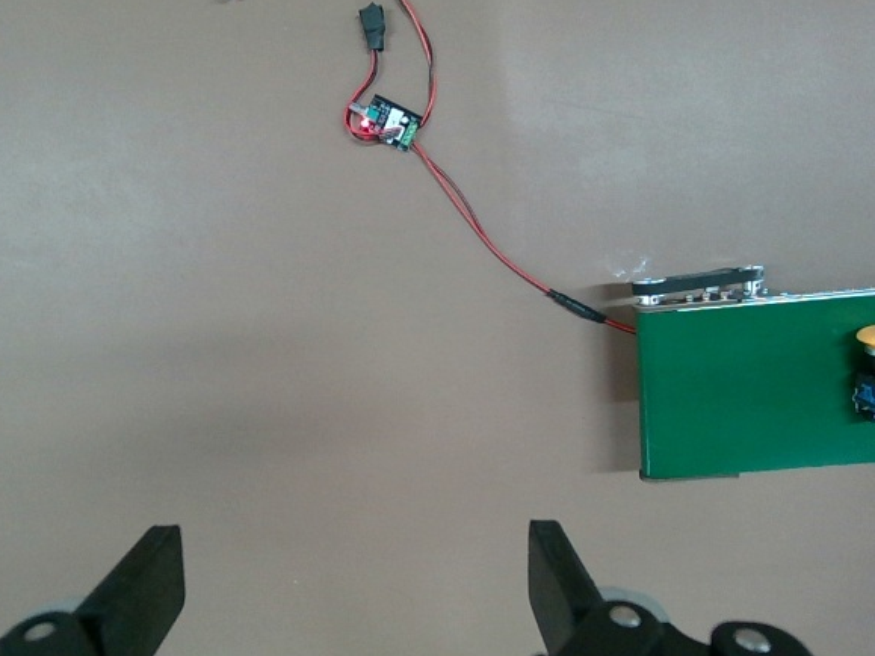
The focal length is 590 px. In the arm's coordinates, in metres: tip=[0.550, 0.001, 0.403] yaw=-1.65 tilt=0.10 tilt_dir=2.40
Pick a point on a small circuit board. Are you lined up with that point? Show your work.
Small circuit board: at (399, 123)
Spot straight below the gripper: (411, 308)
Offset right in the picture ≈ -0.009 m
Offset up in the picture ≈ 0.172 m
Picture right, in the arm's axes = (cos(yaw), sin(yaw)) = (cos(-1.65), sin(-1.65)) = (-0.079, -0.997)
Picture up, in the arm's axes = (-sin(yaw), cos(yaw)) = (0.997, -0.079)
Move = offset right * picture right + offset up * picture up = -0.009 * (-0.079, -0.997) + 0.172 * (0.997, -0.079) = (0.172, -0.005) m
Goal = tip + move = (0.550, 0.001) + (0.172, -0.005) = (0.722, -0.004) m
Length of the move = sqrt(0.172^2 + (-0.005)^2) = 0.172 m
Lined up (within 0.02 m)? 0.172 >= 0.02, so no
